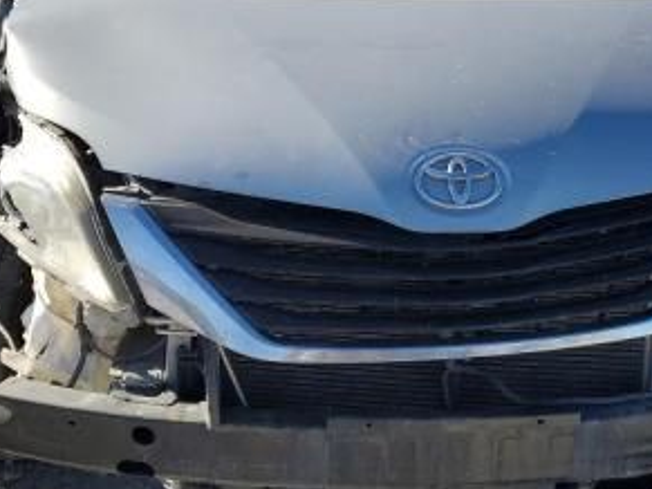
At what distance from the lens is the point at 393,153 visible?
214 cm

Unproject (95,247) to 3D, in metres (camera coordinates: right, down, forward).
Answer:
(-0.43, 0.00, 2.21)

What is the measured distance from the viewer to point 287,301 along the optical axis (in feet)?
7.03

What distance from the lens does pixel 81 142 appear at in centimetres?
228

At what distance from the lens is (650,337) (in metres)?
2.26

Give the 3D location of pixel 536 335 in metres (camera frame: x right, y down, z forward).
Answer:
(0.40, 0.17, 2.14)

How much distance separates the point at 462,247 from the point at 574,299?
0.25 m

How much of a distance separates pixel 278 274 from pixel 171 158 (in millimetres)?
299

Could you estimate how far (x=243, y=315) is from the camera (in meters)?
2.15

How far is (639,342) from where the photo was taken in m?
2.26

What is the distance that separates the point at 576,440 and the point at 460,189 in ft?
1.72

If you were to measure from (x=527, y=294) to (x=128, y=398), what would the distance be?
2.61 ft

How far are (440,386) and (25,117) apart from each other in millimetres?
1015

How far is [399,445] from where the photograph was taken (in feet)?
7.04

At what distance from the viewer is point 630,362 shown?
7.46 feet

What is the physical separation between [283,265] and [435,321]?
1.00 ft

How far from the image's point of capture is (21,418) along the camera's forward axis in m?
2.31

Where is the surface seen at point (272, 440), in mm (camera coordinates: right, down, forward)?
(-97, 361, 2169)
